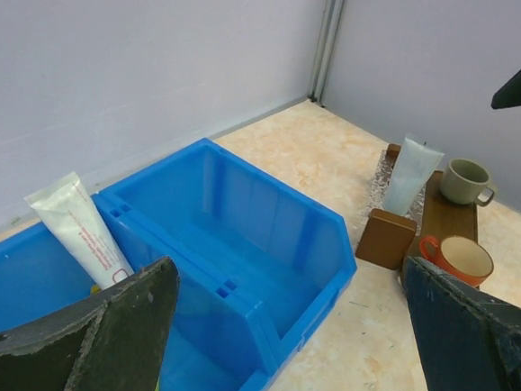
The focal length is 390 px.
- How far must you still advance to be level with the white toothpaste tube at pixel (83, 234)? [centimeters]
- About 13.3 centimeters, forward only.
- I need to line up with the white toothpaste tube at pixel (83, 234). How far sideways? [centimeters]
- Approximately 18.9 centimeters to the left.
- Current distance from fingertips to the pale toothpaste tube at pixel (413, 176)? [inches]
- About 14.1 inches.
